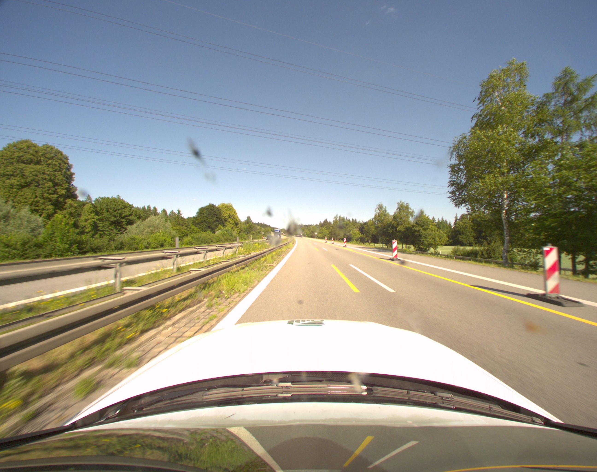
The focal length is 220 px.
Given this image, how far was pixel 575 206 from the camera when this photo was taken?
951cm

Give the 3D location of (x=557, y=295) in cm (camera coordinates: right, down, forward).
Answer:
(616, 144, 539)

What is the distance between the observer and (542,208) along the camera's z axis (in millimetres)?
11350

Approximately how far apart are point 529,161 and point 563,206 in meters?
4.58

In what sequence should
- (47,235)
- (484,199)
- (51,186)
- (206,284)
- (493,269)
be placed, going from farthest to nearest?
(51,186) → (47,235) → (484,199) → (493,269) → (206,284)

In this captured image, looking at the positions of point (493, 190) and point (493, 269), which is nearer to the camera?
point (493, 269)

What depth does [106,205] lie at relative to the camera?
71.2 metres

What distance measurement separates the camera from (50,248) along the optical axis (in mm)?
15507

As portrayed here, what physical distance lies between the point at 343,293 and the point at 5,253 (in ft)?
66.7

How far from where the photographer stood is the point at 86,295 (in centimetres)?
420

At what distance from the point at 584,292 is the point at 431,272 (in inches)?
152

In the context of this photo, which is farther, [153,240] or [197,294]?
[153,240]

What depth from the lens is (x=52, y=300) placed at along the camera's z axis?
376 centimetres

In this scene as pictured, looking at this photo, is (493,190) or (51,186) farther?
(51,186)

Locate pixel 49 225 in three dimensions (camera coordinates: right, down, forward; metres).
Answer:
(-18.51, -0.69, 16.31)

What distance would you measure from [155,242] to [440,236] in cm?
5795

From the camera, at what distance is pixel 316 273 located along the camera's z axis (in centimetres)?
921

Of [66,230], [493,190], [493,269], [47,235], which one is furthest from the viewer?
[47,235]

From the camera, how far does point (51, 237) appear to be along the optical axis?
15750 millimetres

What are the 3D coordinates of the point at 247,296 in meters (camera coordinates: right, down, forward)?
(-1.45, 1.60, 5.84)

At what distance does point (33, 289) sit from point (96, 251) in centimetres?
1759

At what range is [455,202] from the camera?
16.3m

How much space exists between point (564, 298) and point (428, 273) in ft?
12.4
